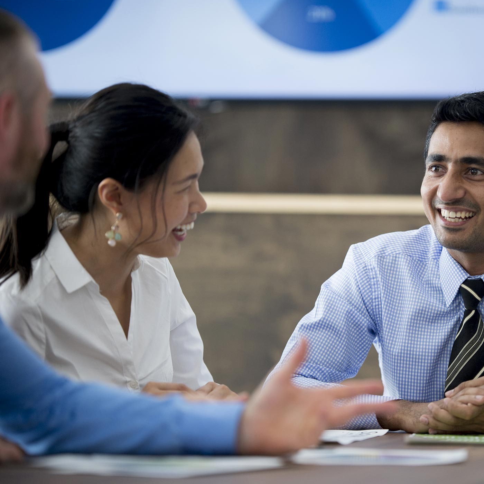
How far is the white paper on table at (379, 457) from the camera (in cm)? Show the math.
Edges: (291, 456), (467, 456)
Actual size ≈ 20.3 cm
Size in pixels = 467 - 291 = 176 px
Focal length ≈ 1690 px
Depth = focal length × actual size / size in pixels = 1690 × 20.3 / 176 = 194.9 cm
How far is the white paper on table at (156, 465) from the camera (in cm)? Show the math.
Edges: (30, 465), (281, 467)
Actual size ≈ 28.2 cm
Size in pixels = √((281 - 30)² + (467 - 465)²) = 251 px
Depth = focal length × actual size / size in pixels = 1690 × 28.2 / 251 = 189.9 cm
